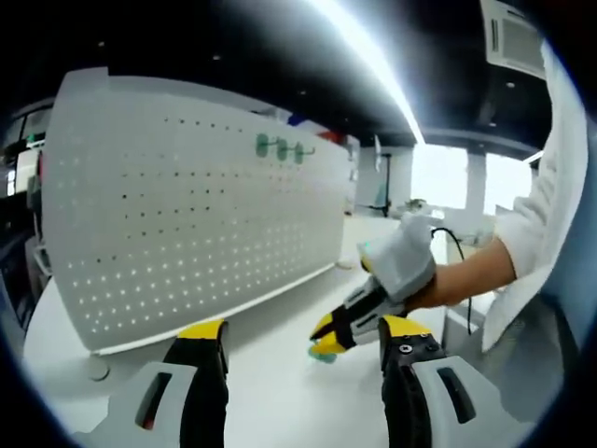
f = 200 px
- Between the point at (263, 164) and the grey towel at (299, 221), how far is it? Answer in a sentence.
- There isn't a grey towel in this view.
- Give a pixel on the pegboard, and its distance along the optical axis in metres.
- (187, 205), 0.249 meters
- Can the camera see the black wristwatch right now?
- No
